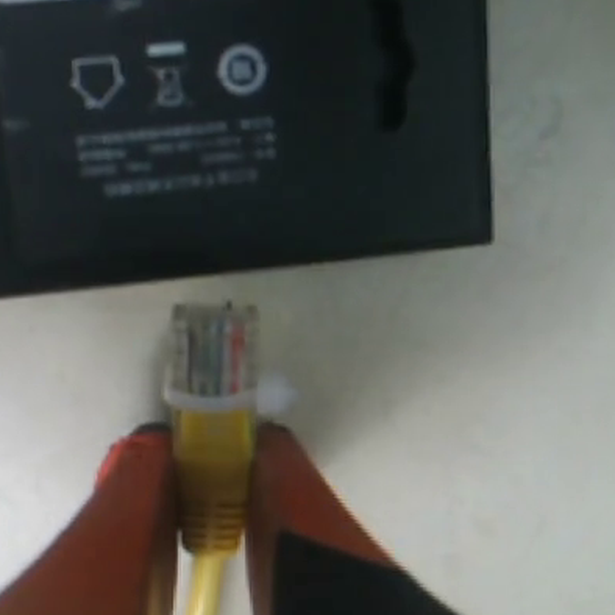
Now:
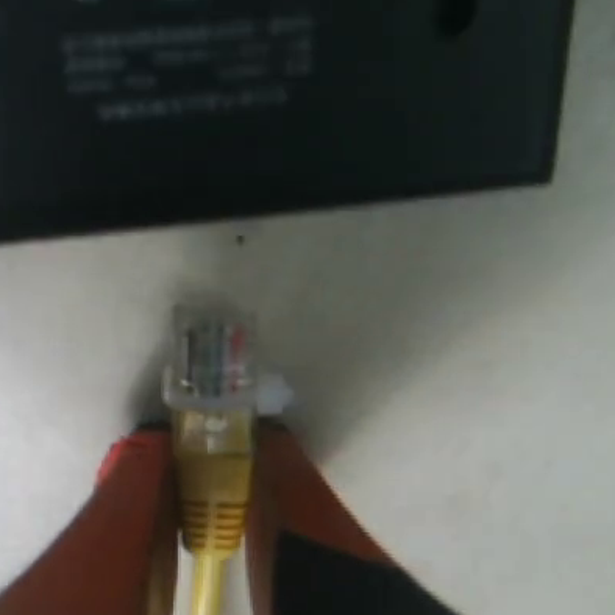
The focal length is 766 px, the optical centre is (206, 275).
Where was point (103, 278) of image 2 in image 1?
[108, 340]
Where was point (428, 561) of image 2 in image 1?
out of view
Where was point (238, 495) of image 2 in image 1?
moved
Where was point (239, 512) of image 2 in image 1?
moved
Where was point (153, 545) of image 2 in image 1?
on the gripper
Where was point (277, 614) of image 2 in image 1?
on the gripper
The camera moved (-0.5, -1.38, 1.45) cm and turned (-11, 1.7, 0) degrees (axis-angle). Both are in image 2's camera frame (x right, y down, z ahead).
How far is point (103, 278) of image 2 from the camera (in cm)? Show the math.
In image 1: (108, 340)
Lens distortion: small
With the camera's turn undone = (108, 340) rotated by (11, -1.7, 0) degrees = (84, 192)
Parallax in y = 192 − 278 = -86 px
Pixels from centre = 192 − 275 = -83 px
Depth = (focal length × move down − pixels from centre × move ahead) / parallax = (766 × (-1.38) − (-83) × 1.45) / (-86) = (-1057.08 − (-120.35)) / (-86) = -936.73 / (-86) = 10.9 cm
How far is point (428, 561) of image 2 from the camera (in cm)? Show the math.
In image 1: out of view, so can't triangulate
Depth by eye ≈ 13.5 cm
